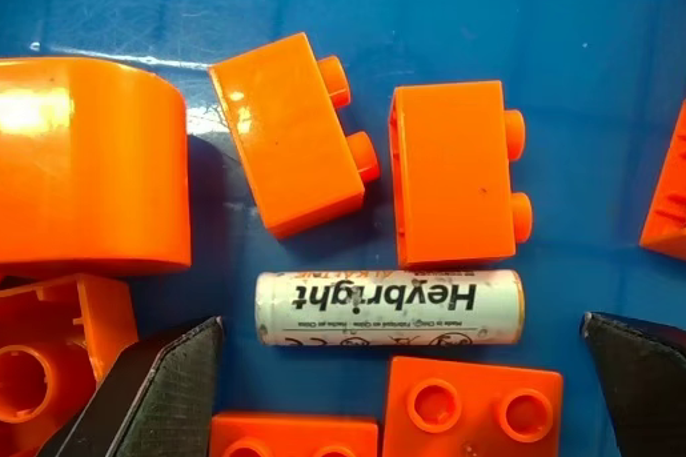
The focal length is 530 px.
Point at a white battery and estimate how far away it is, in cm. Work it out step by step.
Pixel: (388, 309)
Edge pixels: (254, 309), (522, 307)
Size in the image = sqrt((522 - 254)**2 + (309 - 307)**2) = 268 px
True size ~ 4.9 cm
Distance = focal length * true size / size in the image = 530 * 4.9 / 268 = 9.7 cm
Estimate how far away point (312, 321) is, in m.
0.096
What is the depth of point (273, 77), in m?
0.092
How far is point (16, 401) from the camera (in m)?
0.087
